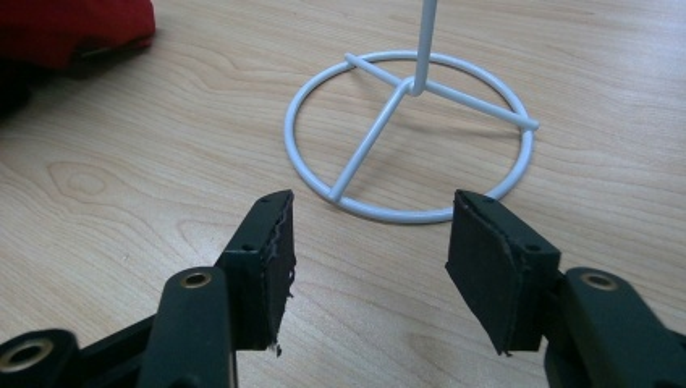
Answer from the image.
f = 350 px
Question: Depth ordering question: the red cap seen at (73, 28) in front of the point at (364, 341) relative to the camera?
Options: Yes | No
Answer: No

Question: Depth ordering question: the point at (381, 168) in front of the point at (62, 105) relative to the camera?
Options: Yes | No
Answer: Yes

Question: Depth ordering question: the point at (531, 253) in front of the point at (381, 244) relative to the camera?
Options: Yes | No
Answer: Yes

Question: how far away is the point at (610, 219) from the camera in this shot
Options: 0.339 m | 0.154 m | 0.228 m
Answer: 0.154 m

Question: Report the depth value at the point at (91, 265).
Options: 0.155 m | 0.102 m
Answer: 0.155 m

